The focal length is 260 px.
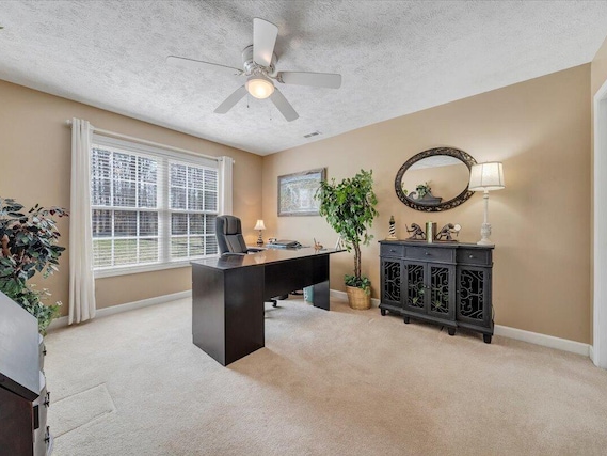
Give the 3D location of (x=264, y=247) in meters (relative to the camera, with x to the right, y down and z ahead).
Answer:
(-0.68, 0.33, 4.51)

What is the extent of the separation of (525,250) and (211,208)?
4.26 m

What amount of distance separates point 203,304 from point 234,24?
2.21 meters

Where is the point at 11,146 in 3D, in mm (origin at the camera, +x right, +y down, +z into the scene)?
(-2965, -821, 2639)

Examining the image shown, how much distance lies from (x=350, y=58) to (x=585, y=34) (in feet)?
5.66

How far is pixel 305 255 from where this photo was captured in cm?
297

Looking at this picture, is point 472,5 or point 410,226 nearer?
point 472,5

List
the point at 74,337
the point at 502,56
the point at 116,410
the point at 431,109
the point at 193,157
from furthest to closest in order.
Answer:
1. the point at 193,157
2. the point at 431,109
3. the point at 74,337
4. the point at 502,56
5. the point at 116,410

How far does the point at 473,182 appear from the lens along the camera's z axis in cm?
263

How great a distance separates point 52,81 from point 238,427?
357 centimetres

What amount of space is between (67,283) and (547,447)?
428 centimetres

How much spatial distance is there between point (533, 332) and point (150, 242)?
4670mm

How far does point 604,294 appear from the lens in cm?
205

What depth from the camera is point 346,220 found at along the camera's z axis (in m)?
3.44

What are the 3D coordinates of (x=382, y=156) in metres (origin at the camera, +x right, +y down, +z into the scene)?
(1.10, -1.00, 3.65)

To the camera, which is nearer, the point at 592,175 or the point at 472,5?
the point at 472,5

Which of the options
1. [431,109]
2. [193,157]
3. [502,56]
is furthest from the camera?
[193,157]

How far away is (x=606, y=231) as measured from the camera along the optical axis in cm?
204

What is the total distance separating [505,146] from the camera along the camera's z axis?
2693 millimetres

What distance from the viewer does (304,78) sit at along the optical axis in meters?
2.02

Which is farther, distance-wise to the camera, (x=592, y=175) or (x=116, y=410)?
(x=592, y=175)

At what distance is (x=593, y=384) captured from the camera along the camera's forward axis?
1.86 m

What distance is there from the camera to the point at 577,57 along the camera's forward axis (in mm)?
2209
